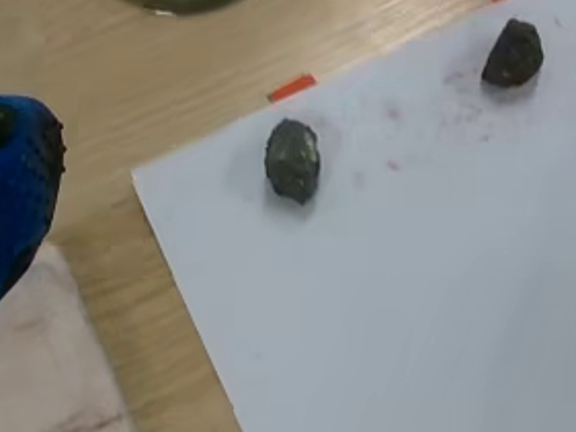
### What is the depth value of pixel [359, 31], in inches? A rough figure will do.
13 inches.

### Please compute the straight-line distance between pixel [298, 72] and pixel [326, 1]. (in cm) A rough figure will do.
4 centimeters.

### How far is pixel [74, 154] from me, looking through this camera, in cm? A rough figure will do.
31 centimeters.

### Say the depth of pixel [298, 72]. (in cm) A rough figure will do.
31 centimeters.

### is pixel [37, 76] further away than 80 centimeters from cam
Nope.

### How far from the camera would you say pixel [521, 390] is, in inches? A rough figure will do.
11 inches.

